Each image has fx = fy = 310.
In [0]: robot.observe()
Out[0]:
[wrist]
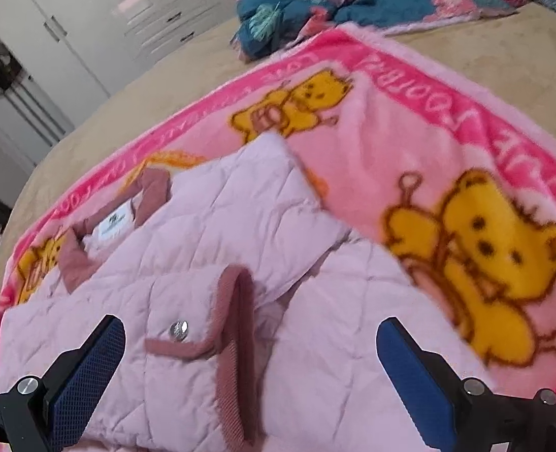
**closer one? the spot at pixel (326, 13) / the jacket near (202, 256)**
the jacket near (202, 256)

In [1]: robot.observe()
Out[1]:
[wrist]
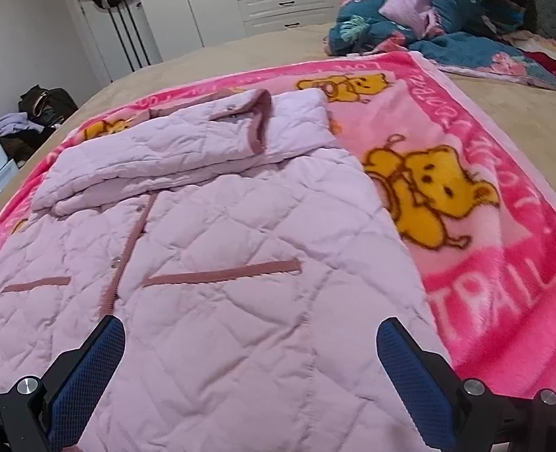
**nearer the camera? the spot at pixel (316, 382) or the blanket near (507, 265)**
the spot at pixel (316, 382)

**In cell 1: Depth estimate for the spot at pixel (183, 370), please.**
7.5 inches

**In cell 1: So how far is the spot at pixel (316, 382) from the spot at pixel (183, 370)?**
3.6 inches

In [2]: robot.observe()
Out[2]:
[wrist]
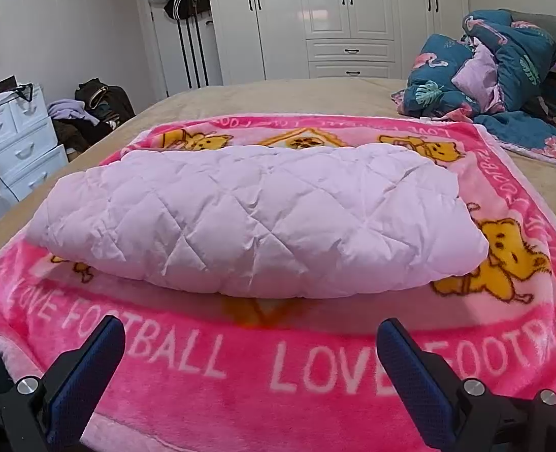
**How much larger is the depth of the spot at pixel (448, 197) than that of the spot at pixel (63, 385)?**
8.6 inches

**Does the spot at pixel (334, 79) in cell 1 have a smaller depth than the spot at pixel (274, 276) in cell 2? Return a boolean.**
false

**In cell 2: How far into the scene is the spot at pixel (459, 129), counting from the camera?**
31.4 inches

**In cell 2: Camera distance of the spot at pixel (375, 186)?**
13.0 inches

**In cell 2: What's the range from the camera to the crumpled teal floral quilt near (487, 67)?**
33.2 inches

